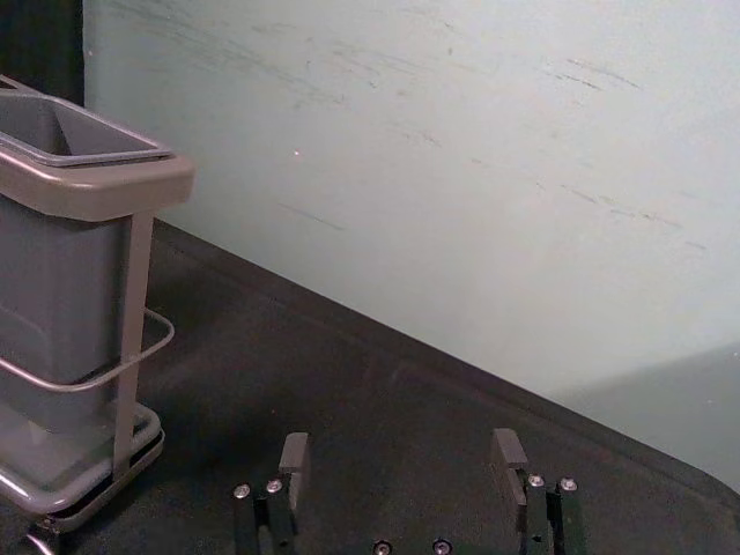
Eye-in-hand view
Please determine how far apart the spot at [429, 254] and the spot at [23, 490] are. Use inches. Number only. 23.0
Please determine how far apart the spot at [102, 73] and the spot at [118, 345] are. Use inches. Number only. 30.7
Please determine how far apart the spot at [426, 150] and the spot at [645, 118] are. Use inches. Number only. 10.9
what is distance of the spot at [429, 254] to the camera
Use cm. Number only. 70.8
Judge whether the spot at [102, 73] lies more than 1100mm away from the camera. No
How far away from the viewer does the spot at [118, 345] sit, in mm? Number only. 184
